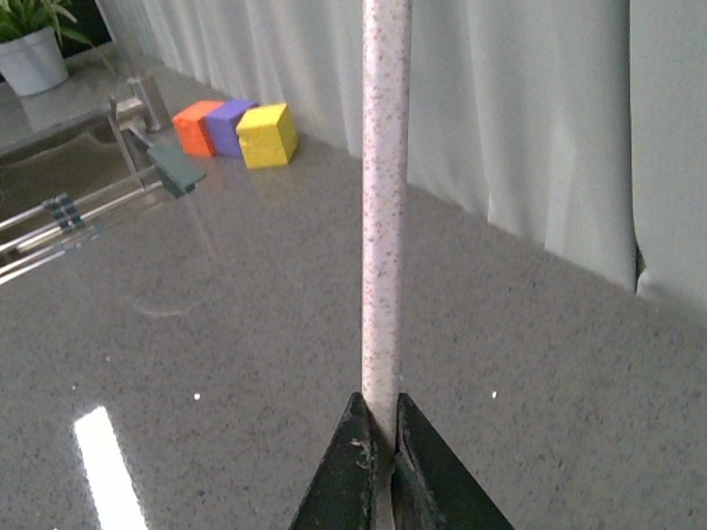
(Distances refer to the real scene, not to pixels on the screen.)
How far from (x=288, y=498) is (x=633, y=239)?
12.44 inches

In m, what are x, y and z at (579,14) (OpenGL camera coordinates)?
(0.147, 0.163, -0.376)

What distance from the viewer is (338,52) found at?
0.65 meters

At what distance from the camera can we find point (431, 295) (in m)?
0.49

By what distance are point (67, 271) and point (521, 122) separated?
533 millimetres

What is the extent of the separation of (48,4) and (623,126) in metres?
1.40

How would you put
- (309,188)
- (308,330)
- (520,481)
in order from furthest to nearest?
(309,188)
(308,330)
(520,481)

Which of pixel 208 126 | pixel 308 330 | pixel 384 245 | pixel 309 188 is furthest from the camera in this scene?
pixel 208 126

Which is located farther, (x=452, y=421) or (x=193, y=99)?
(x=193, y=99)

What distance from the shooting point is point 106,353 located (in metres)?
0.51

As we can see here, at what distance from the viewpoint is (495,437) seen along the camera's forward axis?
14.28 inches

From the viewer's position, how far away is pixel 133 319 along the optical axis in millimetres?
547

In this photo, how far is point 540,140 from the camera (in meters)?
0.46

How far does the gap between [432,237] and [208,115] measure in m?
0.41

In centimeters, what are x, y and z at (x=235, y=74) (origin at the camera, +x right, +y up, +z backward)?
(-20.0, 32.1, -93.9)

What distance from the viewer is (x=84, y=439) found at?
1.401 ft

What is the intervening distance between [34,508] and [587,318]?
0.43 meters

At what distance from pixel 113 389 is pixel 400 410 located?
44.4 cm

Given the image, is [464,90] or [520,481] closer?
[520,481]

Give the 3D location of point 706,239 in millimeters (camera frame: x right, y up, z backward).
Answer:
(231, 16, -377)

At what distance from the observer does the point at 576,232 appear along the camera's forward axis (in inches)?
18.56

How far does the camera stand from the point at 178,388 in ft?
1.50

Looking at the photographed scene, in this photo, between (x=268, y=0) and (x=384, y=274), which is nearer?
(x=384, y=274)
